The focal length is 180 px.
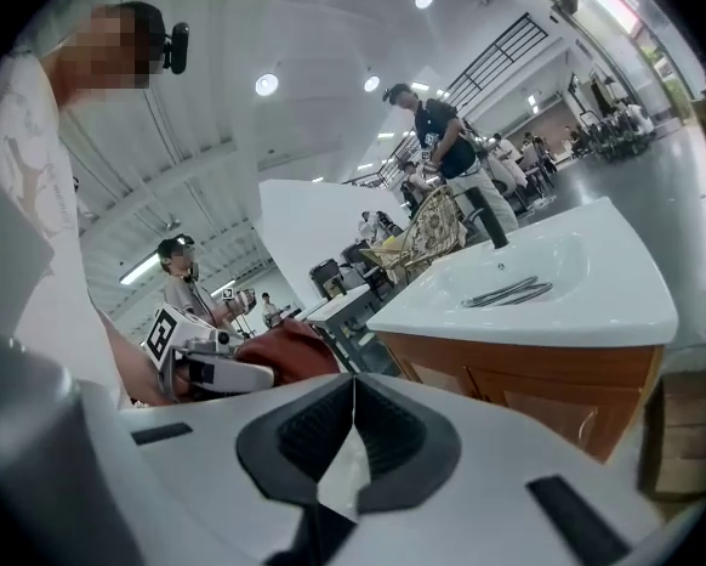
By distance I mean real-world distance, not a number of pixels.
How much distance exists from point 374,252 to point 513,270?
1.538 metres

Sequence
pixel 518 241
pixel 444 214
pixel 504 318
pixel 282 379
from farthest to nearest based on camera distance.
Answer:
pixel 444 214 → pixel 518 241 → pixel 504 318 → pixel 282 379

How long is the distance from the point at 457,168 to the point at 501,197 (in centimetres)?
40.1

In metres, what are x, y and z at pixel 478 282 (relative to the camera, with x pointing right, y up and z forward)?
(0.338, 0.003, 0.440)

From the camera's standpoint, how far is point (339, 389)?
88mm

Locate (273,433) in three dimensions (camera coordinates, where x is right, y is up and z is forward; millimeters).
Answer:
(-27, -51, 49)

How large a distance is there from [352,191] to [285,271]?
2623mm

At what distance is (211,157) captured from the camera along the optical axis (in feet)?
4.707

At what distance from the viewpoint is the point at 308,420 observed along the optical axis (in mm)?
66

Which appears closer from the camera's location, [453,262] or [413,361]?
[413,361]

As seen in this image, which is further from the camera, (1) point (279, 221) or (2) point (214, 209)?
(1) point (279, 221)

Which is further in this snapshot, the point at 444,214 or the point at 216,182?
the point at 216,182

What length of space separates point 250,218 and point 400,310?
11.492 ft

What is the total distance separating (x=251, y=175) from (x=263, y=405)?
9.091ft

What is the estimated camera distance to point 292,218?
11.307 ft

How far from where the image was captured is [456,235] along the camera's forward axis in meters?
0.954

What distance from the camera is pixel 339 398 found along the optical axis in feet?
0.288

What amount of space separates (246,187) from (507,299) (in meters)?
2.973

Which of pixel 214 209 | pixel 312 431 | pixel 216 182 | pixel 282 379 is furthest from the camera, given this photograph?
pixel 214 209

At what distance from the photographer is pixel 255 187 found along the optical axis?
2305mm

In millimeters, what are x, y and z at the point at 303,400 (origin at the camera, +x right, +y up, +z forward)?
(-22, -52, 71)

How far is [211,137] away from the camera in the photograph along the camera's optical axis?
1318mm

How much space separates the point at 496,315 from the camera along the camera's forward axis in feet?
0.718
